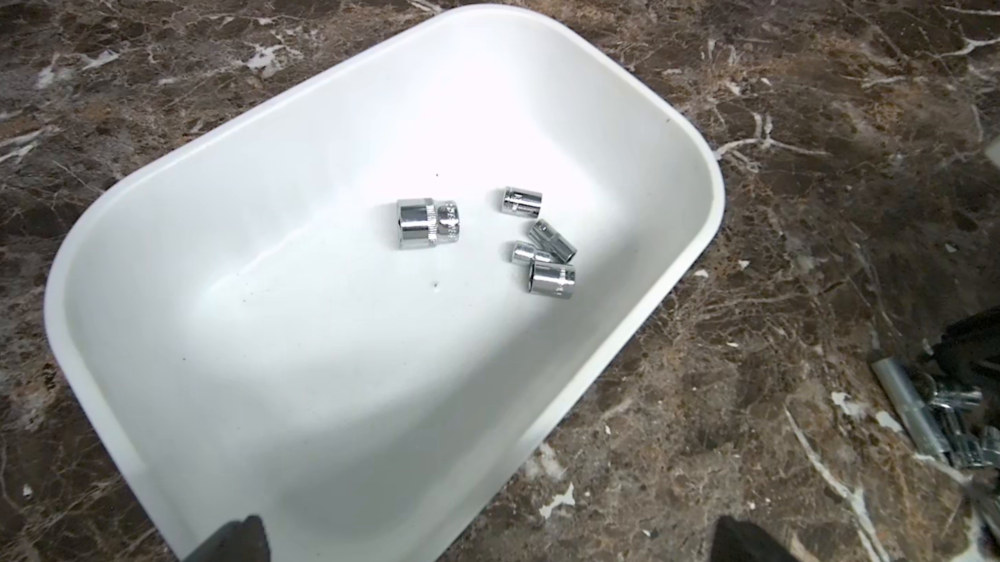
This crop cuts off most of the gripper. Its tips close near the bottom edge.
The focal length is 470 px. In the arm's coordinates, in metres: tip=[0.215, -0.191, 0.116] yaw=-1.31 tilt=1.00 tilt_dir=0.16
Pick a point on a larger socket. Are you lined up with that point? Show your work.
Larger socket: at (429, 223)
Spot straight below the gripper: (459, 552)
Offset right in the picture: about -0.020 m
Offset up in the picture: about 0.133 m
Picture right, in the arm's axes = (cos(yaw), sin(yaw)) = (cos(-1.31), sin(-1.31)) = (0.258, -0.966)
Picture up, in the arm's axes = (-sin(yaw), cos(yaw)) = (0.966, 0.258)
Move = offset right * picture right + offset up * picture up = -0.020 * (0.258, -0.966) + 0.133 * (0.966, 0.258) = (0.123, 0.054) m
New position = tip + move = (0.215, -0.191) + (0.123, 0.054) = (0.338, -0.137) m
Distance to move = sqrt(0.123^2 + 0.054^2) = 0.134 m
Lined up (within 0.02 m)? 0.134 >= 0.02, so no
